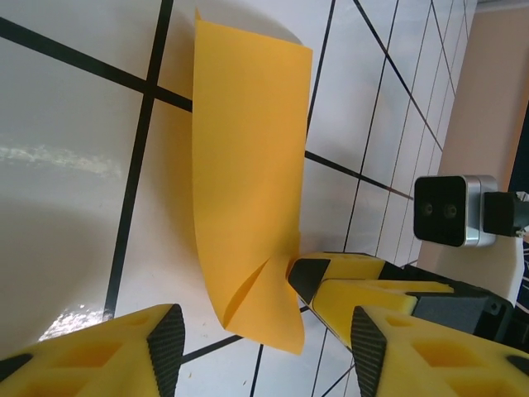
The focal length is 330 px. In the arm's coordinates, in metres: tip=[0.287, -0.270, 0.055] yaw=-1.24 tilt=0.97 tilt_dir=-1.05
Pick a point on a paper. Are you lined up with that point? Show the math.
Paper: at (252, 78)
Where the gripper would land if lowered straight down: (164, 273)
Gap right in the image ≈ 0.043 m
Gap up in the image ≈ 0.068 m
Image right, in the arm's axes = (cos(yaw), sin(yaw)) = (cos(-1.24), sin(-1.24)) = (0.325, -0.946)
Image up, in the arm's axes = (-sin(yaw), cos(yaw)) = (0.946, 0.325)
Move = gap right · image right + gap up · image up = 0.043 · (0.325, -0.946) + 0.068 · (0.946, 0.325) = (0.078, -0.019) m
Target = tip + move = (0.287, -0.270) + (0.078, -0.019) = (0.365, -0.289) m
Length of the move = √(0.078² + (-0.019)²) = 0.080 m
Lined up (within 0.02 m)? 0.080 ≥ 0.02, so no
